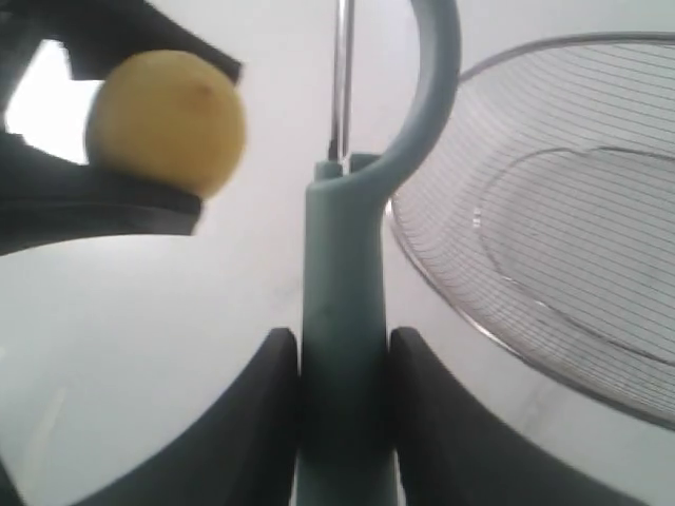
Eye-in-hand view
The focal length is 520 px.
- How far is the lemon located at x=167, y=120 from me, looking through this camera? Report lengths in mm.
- 165 millimeters
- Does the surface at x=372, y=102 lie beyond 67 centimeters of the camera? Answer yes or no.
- No
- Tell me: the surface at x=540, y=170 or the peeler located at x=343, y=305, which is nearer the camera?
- The peeler located at x=343, y=305
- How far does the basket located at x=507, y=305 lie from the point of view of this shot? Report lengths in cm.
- 32.4 centimeters
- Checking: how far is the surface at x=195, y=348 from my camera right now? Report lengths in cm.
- 40.0 centimeters
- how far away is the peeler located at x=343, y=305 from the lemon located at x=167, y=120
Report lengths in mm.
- 94 millimeters
